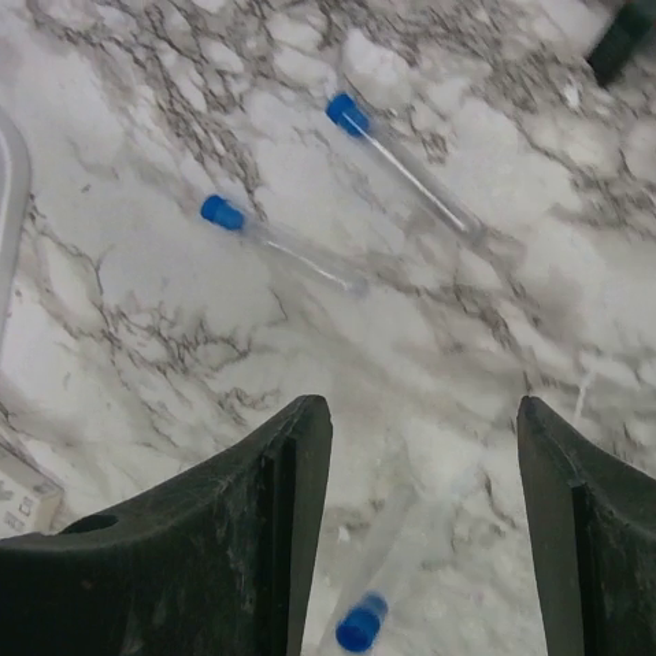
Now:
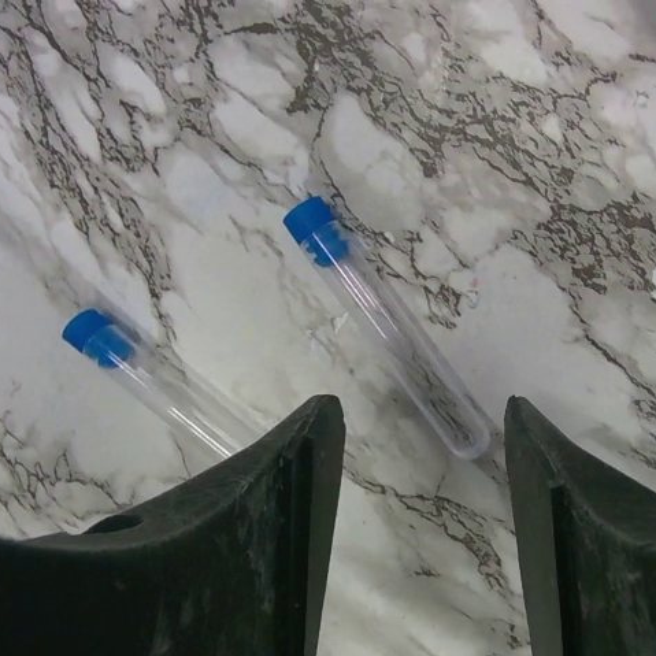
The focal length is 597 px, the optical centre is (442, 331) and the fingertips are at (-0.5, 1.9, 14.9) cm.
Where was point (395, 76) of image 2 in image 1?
[380, 9]
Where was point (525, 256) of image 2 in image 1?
[481, 102]
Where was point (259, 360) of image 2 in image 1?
[322, 219]
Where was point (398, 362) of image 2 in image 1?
[414, 195]
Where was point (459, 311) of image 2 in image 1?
[446, 149]
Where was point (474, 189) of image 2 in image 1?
[442, 67]
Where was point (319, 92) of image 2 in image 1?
[336, 31]
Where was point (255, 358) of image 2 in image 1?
[319, 217]
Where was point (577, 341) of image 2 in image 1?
[527, 150]
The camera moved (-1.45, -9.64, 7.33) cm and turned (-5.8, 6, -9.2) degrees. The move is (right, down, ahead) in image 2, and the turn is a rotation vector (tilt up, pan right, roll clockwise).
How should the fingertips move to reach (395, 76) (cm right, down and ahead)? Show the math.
In image 1: (380, 9)
Lens distortion: small
Without the rotation = (380, 9) rotated by (5.8, -6, 9.2) degrees = (372, -90)
Parallax in y = -90 − 76 = -166 px
Pixels from centre = -90 − 331 = -421 px
Depth = (focal length × move down − pixels from centre × move ahead) / parallax = (597 × (-9.64) − (-421) × 7.33) / (-166) = (-5755.08 − (-3085.93)) / (-166) = -2669.15 / (-166) = 16.1 cm
Right of the camera = (x − centre x) × depth / focal length = (395 − 442) × 16.1 / 597 = -1.3 cm
Down from the camera = (y − centre y) × depth / focal length = (76 − 331) × 16.1 / 597 = -6.9 cm
Offset = (right, down, depth) − fingertips = (-1.3, -6.9, 16.1) − (-0.5, 1.9, 14.9) = (-0.8, -8.8, 1.2) cm
Would the fingertips close on that exact spot? no
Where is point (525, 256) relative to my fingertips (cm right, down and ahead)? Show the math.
In image 1: (481, 102)
Lens distortion: small
Without the rotation = (481, 102) rotated by (5.8, -6, 9.2) degrees = (462, 36)
Parallax in y = 36 − 256 = -220 px
Pixels from centre = 36 − 331 = -295 px
Depth = (focal length × move down − pixels from centre × move ahead) / parallax = (597 × (-9.64) − (-295) × 7.33) / (-220) = (-5755.08 − (-2162.35)) / (-220) = -3592.73 / (-220) = 16.3 cm
Right of the camera = (x − centre x) × depth / focal length = (525 − 442) × 16.3 / 597 = 2.3 cm
Down from the camera = (y − centre y) × depth / focal length = (256 − 331) × 16.3 / 597 = -2.0 cm
Offset = (right, down, depth) − fingertips = (2.3, -2.0, 16.3) − (-0.5, 1.9, 14.9) = (2.8, -3.9, 1.4) cm
Would the fingertips close on that exact spot? no
